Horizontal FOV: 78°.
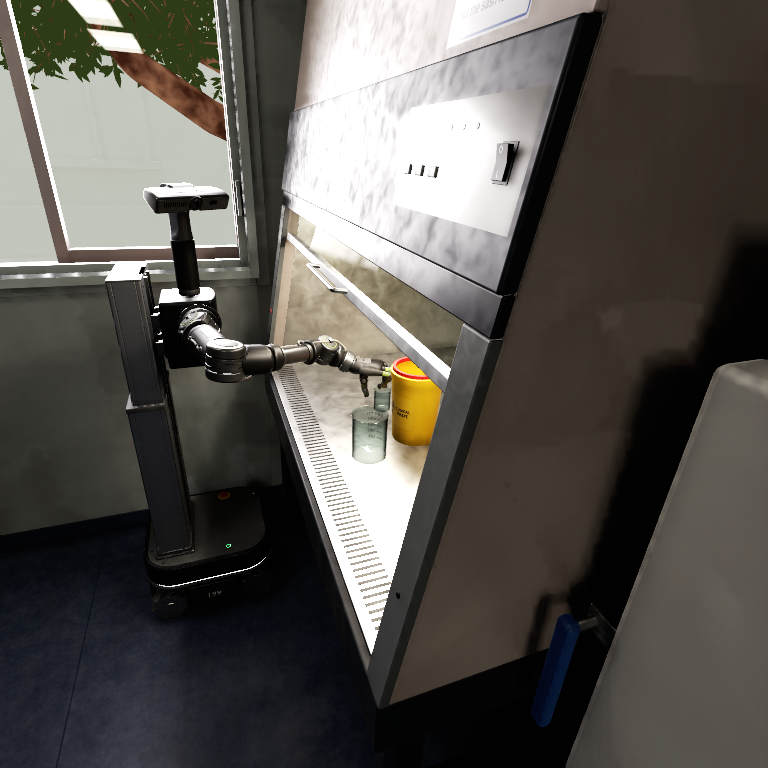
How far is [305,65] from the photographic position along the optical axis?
133.9 cm

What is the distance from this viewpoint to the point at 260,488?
7.290 feet

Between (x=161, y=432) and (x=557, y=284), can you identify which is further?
(x=161, y=432)

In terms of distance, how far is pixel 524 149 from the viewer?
16.64 inches

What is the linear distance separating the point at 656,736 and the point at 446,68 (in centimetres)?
83.2

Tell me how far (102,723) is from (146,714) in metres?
0.118

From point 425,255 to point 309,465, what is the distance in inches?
29.20

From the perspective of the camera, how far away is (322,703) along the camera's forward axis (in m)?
1.453

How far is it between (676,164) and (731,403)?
9.24 inches

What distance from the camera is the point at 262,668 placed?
1.544 metres

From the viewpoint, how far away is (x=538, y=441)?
0.559 m

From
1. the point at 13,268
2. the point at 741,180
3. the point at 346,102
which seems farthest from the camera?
the point at 13,268

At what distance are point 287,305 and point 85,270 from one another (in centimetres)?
70.1

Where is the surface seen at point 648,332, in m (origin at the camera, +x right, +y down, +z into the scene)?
(0.304, -0.059, 0.545)

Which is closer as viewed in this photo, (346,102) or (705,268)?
(705,268)

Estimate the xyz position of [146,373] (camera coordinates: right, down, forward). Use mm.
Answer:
(-684, -30, 1364)

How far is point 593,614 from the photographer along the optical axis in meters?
0.649

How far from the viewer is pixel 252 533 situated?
1.751 meters

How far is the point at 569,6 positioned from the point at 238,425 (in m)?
1.895

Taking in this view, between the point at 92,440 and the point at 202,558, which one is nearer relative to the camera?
the point at 202,558

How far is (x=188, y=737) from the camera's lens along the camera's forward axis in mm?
1355

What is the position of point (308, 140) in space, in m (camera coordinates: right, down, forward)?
(-0.193, -0.624, 1.213)

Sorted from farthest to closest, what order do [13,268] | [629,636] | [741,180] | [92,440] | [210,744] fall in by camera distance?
[92,440] → [13,268] → [210,744] → [629,636] → [741,180]
